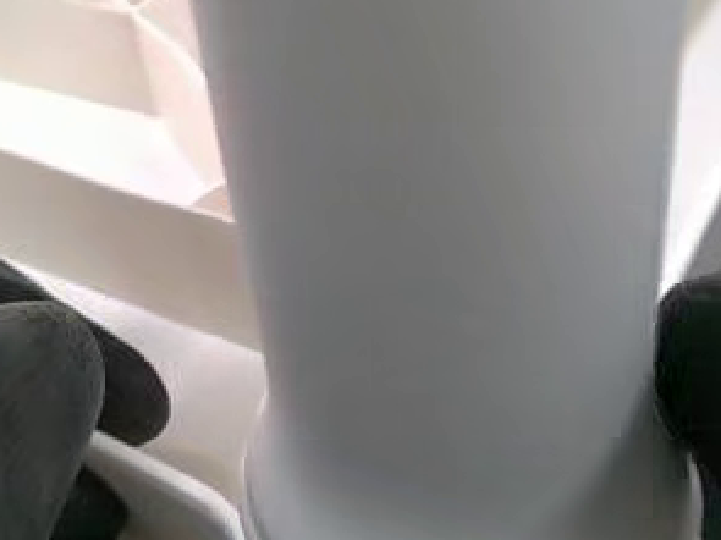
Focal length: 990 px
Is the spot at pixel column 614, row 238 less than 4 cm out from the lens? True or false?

false

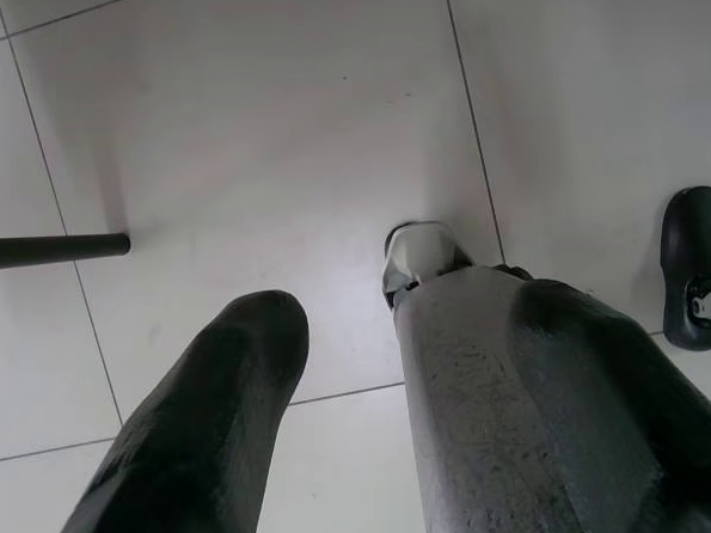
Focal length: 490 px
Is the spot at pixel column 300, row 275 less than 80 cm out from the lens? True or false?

true

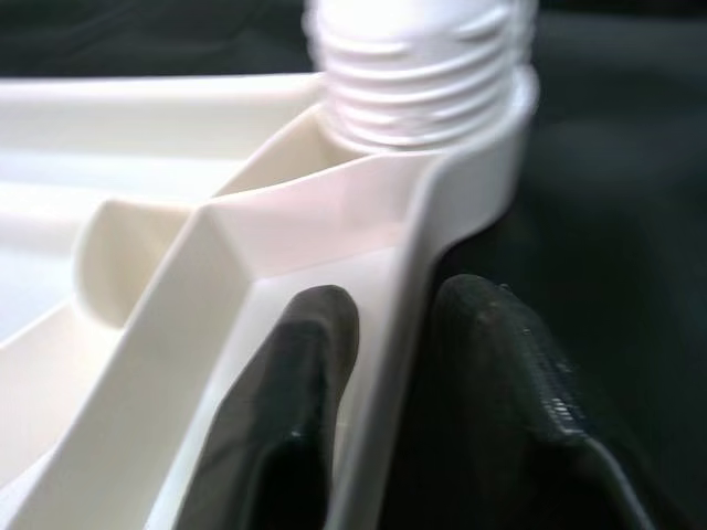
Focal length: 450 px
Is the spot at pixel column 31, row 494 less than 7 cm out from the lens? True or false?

false

